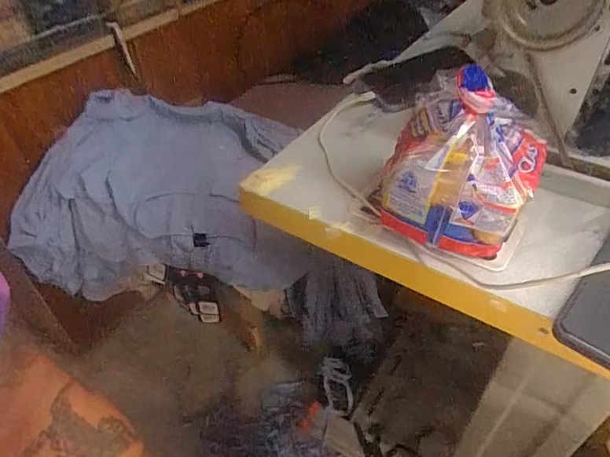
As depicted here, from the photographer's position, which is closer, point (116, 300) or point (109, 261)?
point (109, 261)

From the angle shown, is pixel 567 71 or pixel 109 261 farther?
pixel 109 261

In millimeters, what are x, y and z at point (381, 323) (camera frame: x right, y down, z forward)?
(168, 209, 1012)

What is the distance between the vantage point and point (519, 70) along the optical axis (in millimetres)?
456

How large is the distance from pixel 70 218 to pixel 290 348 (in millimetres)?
583

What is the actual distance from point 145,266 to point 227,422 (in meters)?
0.451

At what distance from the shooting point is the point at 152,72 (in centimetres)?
115.1

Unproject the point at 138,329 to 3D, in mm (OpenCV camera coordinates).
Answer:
(-413, 251, 1148)

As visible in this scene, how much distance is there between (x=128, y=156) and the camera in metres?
0.798

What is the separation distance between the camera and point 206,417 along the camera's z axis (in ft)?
3.490

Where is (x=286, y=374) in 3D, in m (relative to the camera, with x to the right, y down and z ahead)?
(-0.044, 0.344, 1.090)

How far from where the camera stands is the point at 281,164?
1.645ft

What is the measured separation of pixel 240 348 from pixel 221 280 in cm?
38.6

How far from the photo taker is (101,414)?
0.297 meters

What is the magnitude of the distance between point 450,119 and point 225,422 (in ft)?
2.967

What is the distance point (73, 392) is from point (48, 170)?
2.020 ft

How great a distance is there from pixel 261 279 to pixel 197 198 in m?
0.174

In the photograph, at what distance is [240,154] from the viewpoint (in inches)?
32.56

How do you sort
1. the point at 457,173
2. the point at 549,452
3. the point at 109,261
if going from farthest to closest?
the point at 109,261, the point at 549,452, the point at 457,173

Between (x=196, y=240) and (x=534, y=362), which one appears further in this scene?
(x=196, y=240)

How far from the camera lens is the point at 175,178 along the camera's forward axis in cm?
78.6

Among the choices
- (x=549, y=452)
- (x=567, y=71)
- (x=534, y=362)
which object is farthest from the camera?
(x=549, y=452)

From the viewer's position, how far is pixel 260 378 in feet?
3.594
